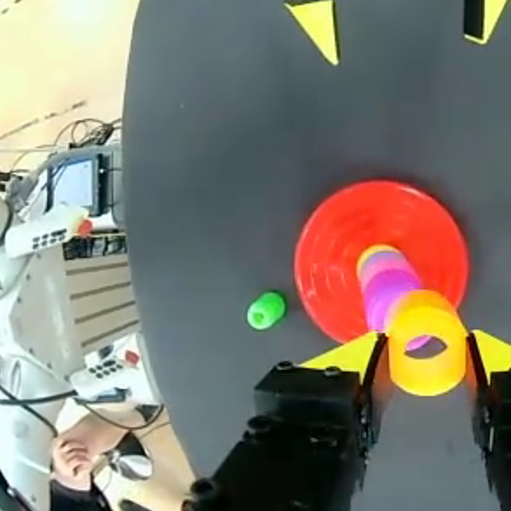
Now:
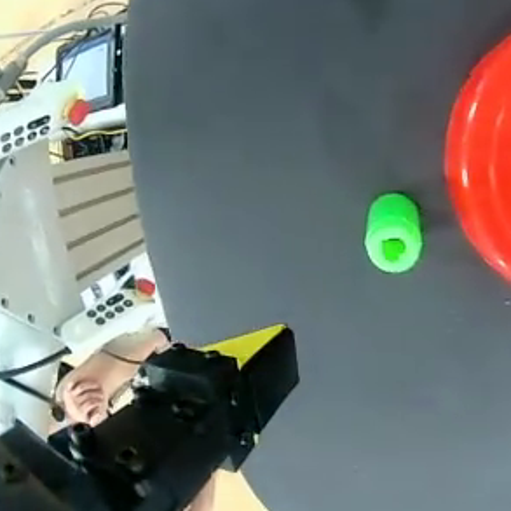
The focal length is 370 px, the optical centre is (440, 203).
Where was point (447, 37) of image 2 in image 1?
[291, 199]
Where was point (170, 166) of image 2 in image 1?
[154, 269]
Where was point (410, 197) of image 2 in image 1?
[279, 289]
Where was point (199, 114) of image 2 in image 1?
[169, 241]
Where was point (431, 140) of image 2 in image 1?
[287, 257]
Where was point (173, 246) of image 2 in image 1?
[156, 315]
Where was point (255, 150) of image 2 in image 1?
[199, 263]
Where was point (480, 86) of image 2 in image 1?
[303, 228]
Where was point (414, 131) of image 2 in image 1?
[278, 253]
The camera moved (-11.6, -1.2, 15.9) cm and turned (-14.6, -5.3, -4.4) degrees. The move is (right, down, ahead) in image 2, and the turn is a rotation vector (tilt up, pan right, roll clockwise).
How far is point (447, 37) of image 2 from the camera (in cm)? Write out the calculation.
Same point in image 1: (291, 199)
Lens distortion: too large to triangulate
Depth by eye ~ 18.9 cm
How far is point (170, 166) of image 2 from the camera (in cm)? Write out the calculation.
Same point in image 1: (154, 269)
Lens distortion: too large to triangulate
Depth by eye ~ 18.5 cm
